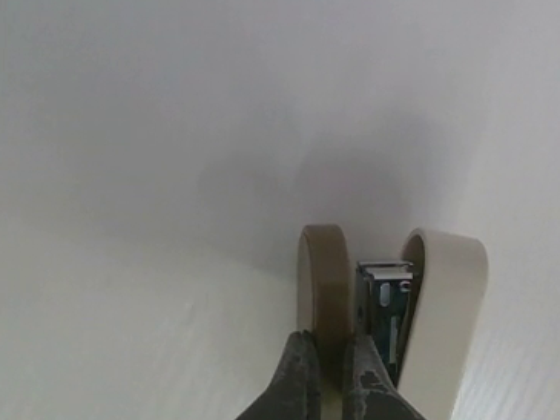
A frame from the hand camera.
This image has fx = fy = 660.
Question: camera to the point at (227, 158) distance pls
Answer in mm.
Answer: 156 mm

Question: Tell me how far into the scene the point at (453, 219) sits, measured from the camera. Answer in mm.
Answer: 174 mm

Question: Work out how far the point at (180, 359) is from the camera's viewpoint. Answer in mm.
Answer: 160 mm

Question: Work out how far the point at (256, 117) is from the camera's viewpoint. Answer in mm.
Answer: 156 mm

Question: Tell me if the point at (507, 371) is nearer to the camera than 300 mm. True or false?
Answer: True

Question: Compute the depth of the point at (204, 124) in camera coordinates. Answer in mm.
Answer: 153 mm

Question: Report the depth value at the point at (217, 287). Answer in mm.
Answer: 160 mm

